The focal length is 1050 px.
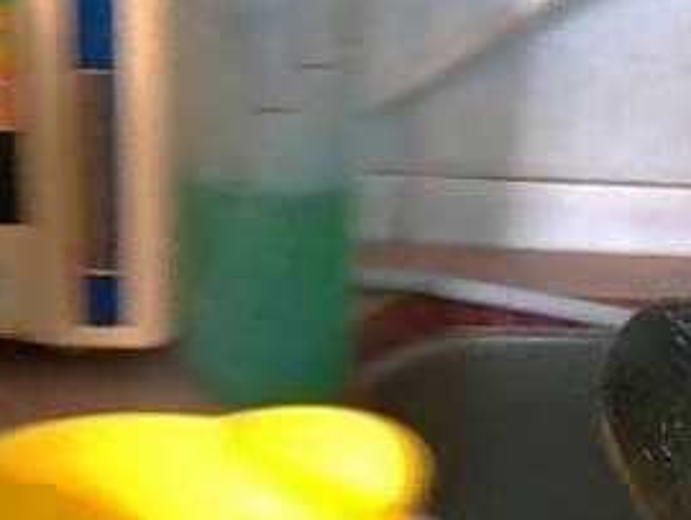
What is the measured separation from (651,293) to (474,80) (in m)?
0.135

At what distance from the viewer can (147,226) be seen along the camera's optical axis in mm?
351

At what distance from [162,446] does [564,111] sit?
0.346m

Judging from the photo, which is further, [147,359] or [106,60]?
[147,359]

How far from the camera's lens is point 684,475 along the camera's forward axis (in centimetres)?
9.4

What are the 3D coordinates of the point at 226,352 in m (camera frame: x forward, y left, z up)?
(0.365, 0.042, -0.032)

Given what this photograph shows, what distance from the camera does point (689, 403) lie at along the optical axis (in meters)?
0.093

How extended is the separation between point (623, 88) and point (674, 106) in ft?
0.094

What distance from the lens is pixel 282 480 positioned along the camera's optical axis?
0.251m

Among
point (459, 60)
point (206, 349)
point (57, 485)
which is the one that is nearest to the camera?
point (57, 485)

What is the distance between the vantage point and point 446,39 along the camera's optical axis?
519mm

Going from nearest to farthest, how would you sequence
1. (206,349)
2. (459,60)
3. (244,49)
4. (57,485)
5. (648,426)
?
(648,426), (57,485), (244,49), (206,349), (459,60)

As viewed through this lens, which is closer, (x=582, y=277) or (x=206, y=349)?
(x=206, y=349)

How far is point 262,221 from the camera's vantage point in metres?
0.346

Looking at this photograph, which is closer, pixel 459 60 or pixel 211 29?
pixel 211 29

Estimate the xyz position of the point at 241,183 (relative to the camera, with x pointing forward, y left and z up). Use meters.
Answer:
(0.342, 0.034, 0.026)

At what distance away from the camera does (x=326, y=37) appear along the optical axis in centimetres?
33.1

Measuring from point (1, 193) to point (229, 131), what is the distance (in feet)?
0.264

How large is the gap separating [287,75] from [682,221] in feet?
1.008

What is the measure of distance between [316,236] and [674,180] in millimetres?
273

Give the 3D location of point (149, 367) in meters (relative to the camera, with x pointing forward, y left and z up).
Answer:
(0.382, 0.073, -0.040)

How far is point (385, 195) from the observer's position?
54.6 cm

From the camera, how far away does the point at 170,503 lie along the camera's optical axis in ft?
0.832
